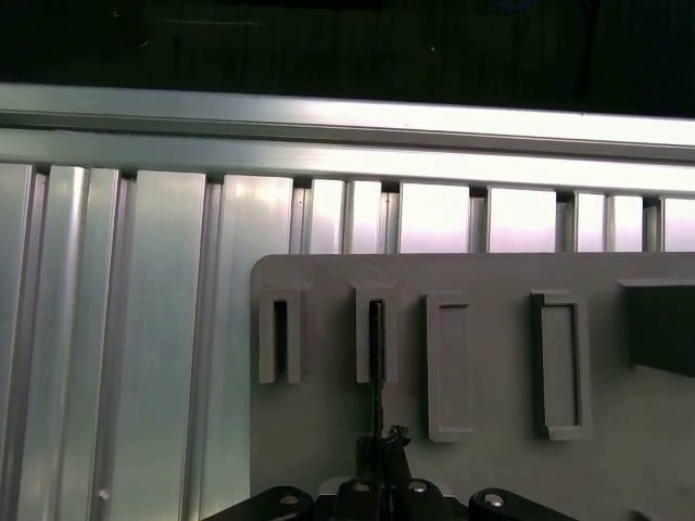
Looking at this photo, what's the depth of the spot at pixel (351,32) in centimeters? Reply in plain English.
Depth: 101 cm.

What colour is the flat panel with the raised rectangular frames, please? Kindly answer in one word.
Grey

Camera distance of the spot at pixel (544,280) in centimeters? Reply in plain English.
The spot at pixel (544,280) sits about 18 cm away.

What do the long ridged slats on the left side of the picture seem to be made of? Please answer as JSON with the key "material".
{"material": "metal"}

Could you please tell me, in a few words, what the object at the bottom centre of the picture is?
A robot gripper

